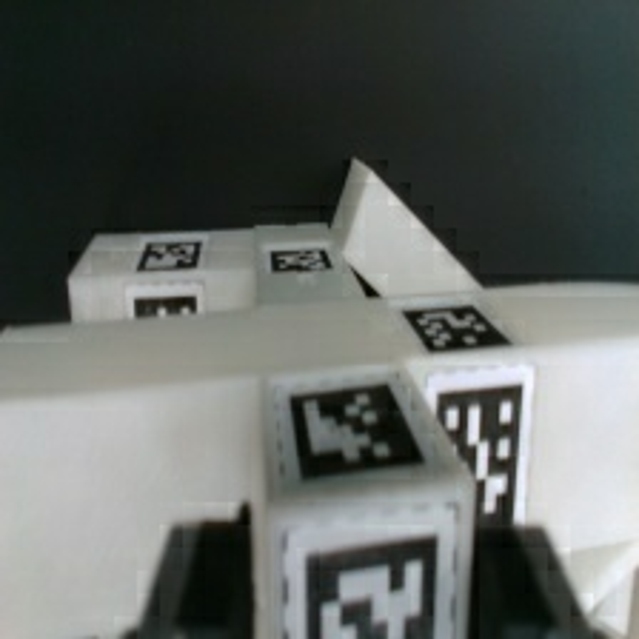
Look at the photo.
Need depth of the spot at [623, 183] from the camera. Answer in centimetres.
20.9 cm

Could you work out the distance between the spot at [437, 326] and the spot at [577, 452] (centimetres)?
3.9 cm

Give the depth of the spot at [609, 112] relative to the camera. Answer in centimetres.
20.2 cm

